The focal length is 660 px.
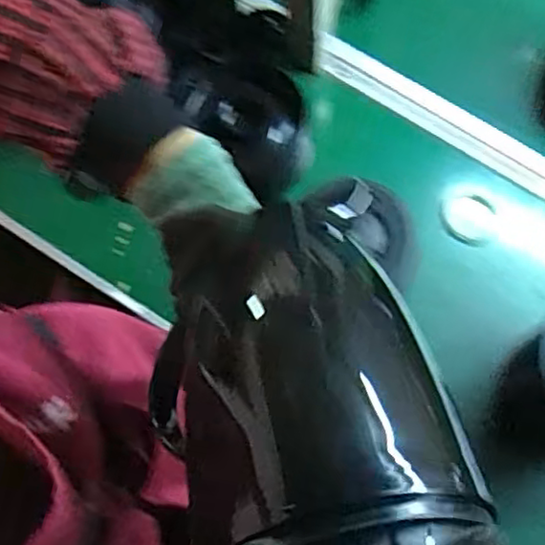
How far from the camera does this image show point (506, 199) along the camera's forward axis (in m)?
0.679

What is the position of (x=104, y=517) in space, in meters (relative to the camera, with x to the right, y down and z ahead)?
(-0.116, 0.172, 0.466)

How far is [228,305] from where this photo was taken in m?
0.410

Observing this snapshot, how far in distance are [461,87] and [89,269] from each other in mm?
460

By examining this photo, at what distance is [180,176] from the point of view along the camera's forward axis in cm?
39.1

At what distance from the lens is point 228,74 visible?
694 mm

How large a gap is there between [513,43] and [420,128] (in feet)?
0.486

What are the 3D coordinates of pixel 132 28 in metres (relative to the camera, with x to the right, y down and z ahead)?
(-0.079, -0.140, 0.399)

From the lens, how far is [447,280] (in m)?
0.662

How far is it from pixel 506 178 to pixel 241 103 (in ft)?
0.935

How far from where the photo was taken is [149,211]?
0.399 metres

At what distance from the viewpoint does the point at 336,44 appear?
72.3cm

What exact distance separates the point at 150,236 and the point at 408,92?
0.314m

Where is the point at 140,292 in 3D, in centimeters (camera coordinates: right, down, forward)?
(-12.8, 2.1, 66.5)

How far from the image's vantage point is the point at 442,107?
0.704m

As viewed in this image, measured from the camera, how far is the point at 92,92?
0.381 m
